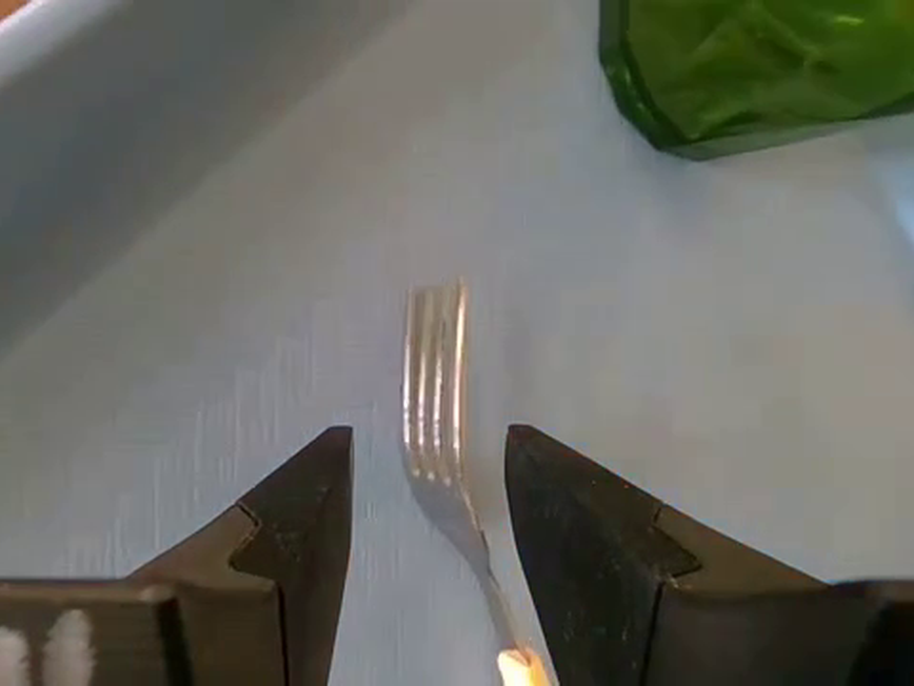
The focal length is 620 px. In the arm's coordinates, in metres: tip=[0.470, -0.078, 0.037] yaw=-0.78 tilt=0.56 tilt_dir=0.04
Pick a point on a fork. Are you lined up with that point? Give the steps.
Fork: at (435, 351)
Where the gripper would land: (354, 435)
Gap right in the picture ≈ 0.021 m
Gap up in the picture ≈ 0.020 m
Picture right, in the arm's axes = (cos(yaw), sin(yaw)) = (cos(-0.78), sin(-0.78)) = (0.711, -0.703)
Picture up, in the arm's axes = (-sin(yaw), cos(yaw)) = (0.703, 0.711)
Move = gap right × picture right + gap up × picture up = 0.021 × (0.711, -0.703) + 0.020 × (0.703, 0.711) = (0.029, -0.001) m
Target = tip + move = (0.470, -0.078) + (0.029, -0.001) = (0.499, -0.079) m
Distance to move = √(0.029² + (-0.001)²) = 0.029 m
Lined up (within 0.02 m)? 0.029 ≥ 0.02, so no
